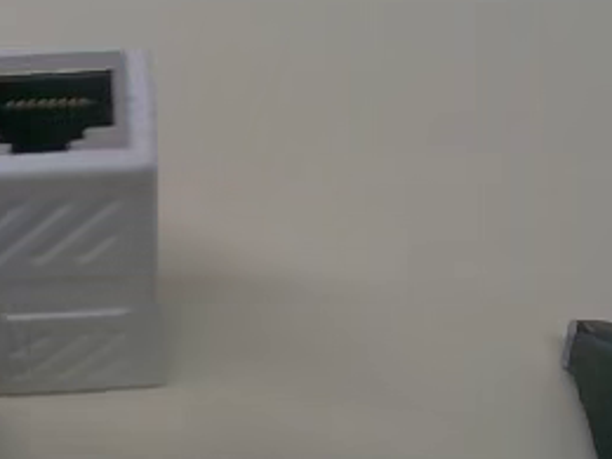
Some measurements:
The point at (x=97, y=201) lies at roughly 0.080m from the camera.
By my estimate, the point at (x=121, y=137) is 0.080m from the camera.
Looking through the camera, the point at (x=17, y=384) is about 0.095m away.
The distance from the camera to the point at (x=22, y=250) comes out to 0.082m.
